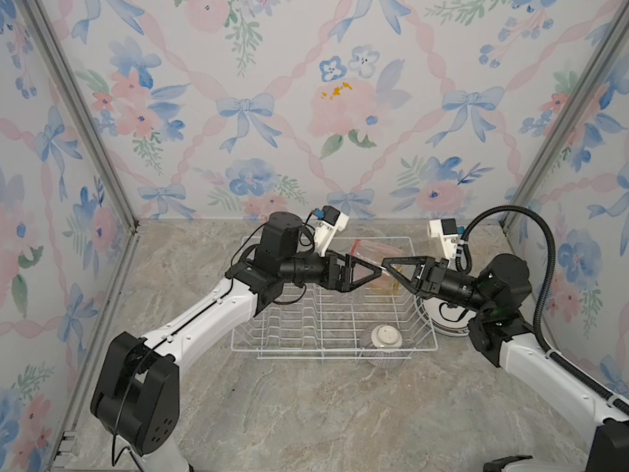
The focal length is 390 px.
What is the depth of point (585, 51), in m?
0.864
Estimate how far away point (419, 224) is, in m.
1.235
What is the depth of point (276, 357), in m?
0.948
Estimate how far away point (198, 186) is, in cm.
116.3
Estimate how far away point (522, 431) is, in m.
0.844
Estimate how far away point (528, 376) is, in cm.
56.1
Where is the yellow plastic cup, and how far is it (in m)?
(391, 288), 0.709 m
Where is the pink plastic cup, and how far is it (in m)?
(371, 251), 1.166 m
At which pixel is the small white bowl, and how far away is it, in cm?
(384, 336), 90.2 cm
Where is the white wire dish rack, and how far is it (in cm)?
(383, 311), 102.7 cm
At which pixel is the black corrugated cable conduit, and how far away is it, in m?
(618, 402), 0.455 m
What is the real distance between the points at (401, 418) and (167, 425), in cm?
55.4
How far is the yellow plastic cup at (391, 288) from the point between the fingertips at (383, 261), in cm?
5.0
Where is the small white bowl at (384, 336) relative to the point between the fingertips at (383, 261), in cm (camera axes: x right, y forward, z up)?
4.3, 18.4, -17.0
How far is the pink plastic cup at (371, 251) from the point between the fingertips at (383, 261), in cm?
45.4
